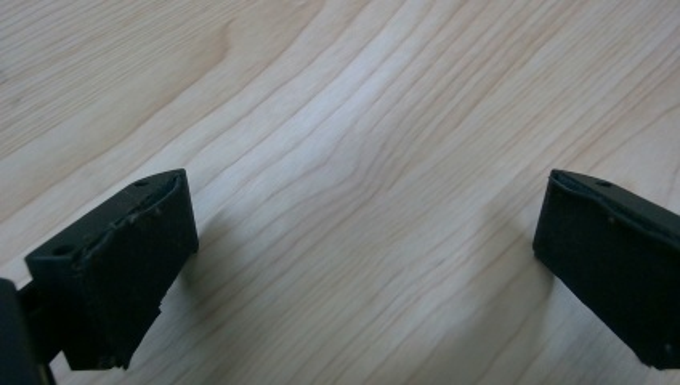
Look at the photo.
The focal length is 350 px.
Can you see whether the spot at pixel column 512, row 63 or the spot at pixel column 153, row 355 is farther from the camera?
The spot at pixel column 512, row 63
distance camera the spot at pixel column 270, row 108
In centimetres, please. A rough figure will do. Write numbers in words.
Eleven centimetres
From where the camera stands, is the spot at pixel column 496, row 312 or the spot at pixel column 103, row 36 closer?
The spot at pixel column 496, row 312
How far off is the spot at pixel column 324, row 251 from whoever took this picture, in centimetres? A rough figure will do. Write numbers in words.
Nine centimetres
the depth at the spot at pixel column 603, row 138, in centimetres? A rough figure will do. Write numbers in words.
Eleven centimetres
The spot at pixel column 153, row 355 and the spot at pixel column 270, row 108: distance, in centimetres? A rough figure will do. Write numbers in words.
Eight centimetres
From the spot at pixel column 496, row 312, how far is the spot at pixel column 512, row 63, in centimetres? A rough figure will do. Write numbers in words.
Eight centimetres
